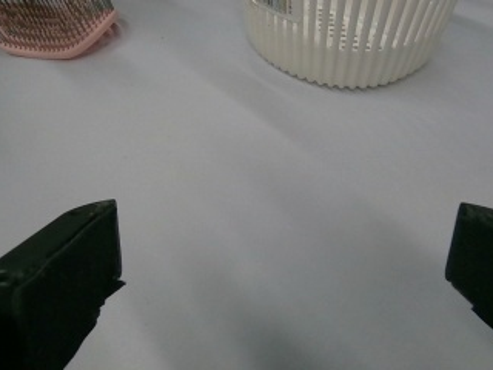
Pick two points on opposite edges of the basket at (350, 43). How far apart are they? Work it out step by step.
Real size ≈ 12.4 cm
Edge pixels: (253, 43), (436, 43)
Apparent size = 436 − 253 = 183 px
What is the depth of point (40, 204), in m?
0.192
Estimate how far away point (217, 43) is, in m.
0.276
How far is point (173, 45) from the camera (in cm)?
28.1
